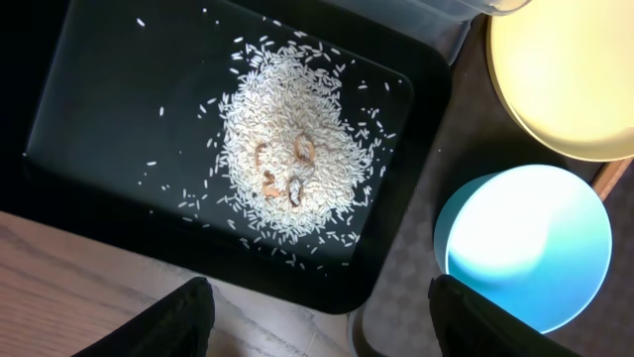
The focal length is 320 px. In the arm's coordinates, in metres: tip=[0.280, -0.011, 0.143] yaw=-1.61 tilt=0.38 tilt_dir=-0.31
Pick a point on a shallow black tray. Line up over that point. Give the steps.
Shallow black tray: at (57, 201)
Spot straight below the gripper: (297, 208)
Gap right in the image ≈ -0.166 m
Gap up in the image ≈ 0.005 m
Image right, in the arm's axes = (cos(yaw), sin(yaw)) = (cos(-1.61), sin(-1.61)) = (-0.039, -0.999)
Image up, in the arm's axes = (-sin(yaw), cos(yaw)) = (0.999, -0.039)
Move = gap right × image right + gap up × image up = -0.166 × (-0.039, -0.999) + 0.005 × (0.999, -0.039) = (0.011, 0.166) m
Target = tip + move = (0.280, -0.011) + (0.011, 0.166) = (0.291, 0.155) m
Distance to move = √(0.011² + 0.166²) = 0.166 m
Lined up to begin with (within 0.02 m)? 0.166 ≥ 0.02, so no
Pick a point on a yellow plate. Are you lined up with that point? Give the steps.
Yellow plate: at (560, 51)
Spot straight below the gripper: (297, 208)
Gap right in the image ≈ 0.202 m
Gap up in the image ≈ 0.120 m
Image right, in the arm's axes = (cos(yaw), sin(yaw)) = (cos(-1.61), sin(-1.61)) = (-0.039, -0.999)
Image up, in the arm's axes = (-sin(yaw), cos(yaw)) = (0.999, -0.039)
Move = gap right × image right + gap up × image up = 0.202 × (-0.039, -0.999) + 0.120 × (0.999, -0.039) = (0.112, -0.206) m
Target = tip + move = (0.280, -0.011) + (0.112, -0.206) = (0.392, -0.217) m
Distance to move = √(0.112² + (-0.206)²) = 0.234 m
Lined up (within 0.02 m)? 0.234 ≥ 0.02, so no
